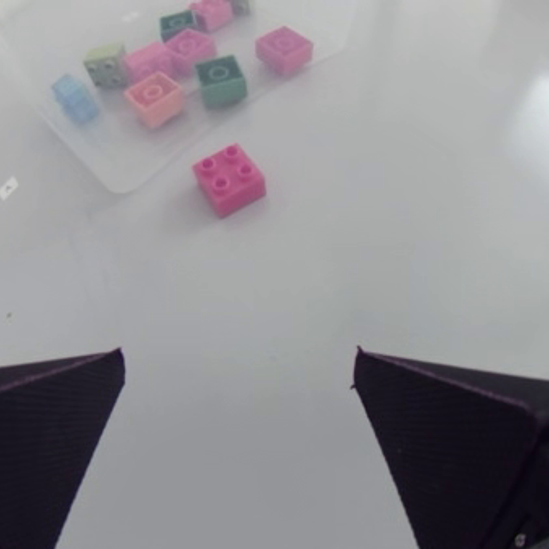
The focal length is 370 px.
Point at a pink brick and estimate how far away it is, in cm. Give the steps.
Location: (228, 179)
Opposite edges: (203, 194), (256, 165)
Size in the image = sqrt((256 - 203)**2 + (194 - 165)**2) = 60 px
Physical size ~ 3.4 cm
Depth = focal length * physical size / size in the image = 370 * 3.4 / 60 = 21.0 cm
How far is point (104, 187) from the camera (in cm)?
23.5
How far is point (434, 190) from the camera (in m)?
0.209
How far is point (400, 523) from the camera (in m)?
0.142
